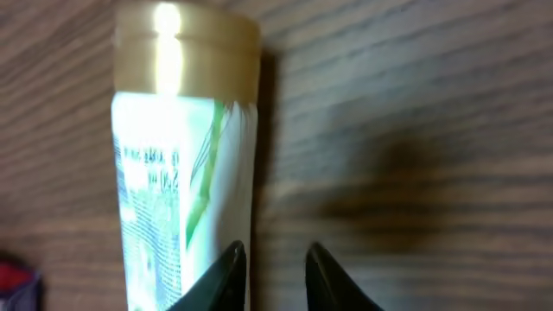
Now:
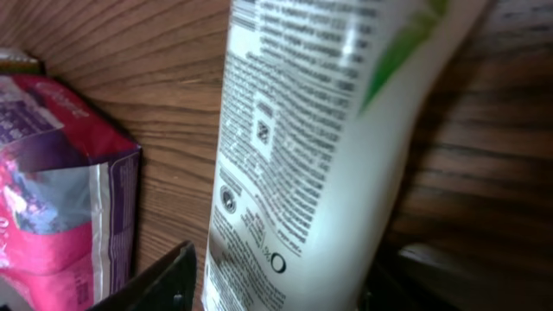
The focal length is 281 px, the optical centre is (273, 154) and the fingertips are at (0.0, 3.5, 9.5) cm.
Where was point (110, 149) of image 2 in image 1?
[3, 288]
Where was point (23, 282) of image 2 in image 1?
out of view
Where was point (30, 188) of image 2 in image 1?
out of view
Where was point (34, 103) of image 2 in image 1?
out of view
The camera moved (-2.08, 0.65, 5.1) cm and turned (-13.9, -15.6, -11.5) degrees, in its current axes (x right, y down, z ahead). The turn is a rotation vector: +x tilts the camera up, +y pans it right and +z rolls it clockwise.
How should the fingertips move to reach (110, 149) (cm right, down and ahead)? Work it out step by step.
Match in image 1: (3, 288)
Lens distortion: small
With the camera's turn undone = (3, 288) rotated by (13.9, 15.6, 11.5) degrees = (122, 160)
Parallax in x = 122 - 110 = 12 px
Pixels from centre = 122 - 273 = -151 px
Depth = (focal length * move right - pixels from centre * move ahead) / parallax = (281 * (-2.08) - (-151) * 5.1) / 12 = (-584.48 - (-770.1)) / 12 = 185.62 / 12 = 15.5 cm
Right of the camera = (x - centre x) * depth / focal length = (110 - 273) * 15.5 / 281 = -9.0 cm
Down from the camera = (y - centre y) * depth / focal length = (149 - 154) * 15.5 / 281 = -0.3 cm
From the fingertips = (right, down, depth) - fingertips = (-9.0, -0.3, 15.5) - (0.0, 3.5, 9.5) = (-9.0, -3.8, 6.0) cm
Between the fingers? no
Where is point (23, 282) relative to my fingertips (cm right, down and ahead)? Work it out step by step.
Match in image 1: out of view, so can't triangulate
Depth by eye: about 15.5 cm
Right of the camera: about -13.9 cm
Down from the camera: about 7.2 cm
From the fingertips = (right, down, depth) - fingertips = (-13.9, 7.2, 15.5) - (0.0, 3.5, 9.5) = (-13.9, 3.7, 6.0) cm
Between the fingers? no
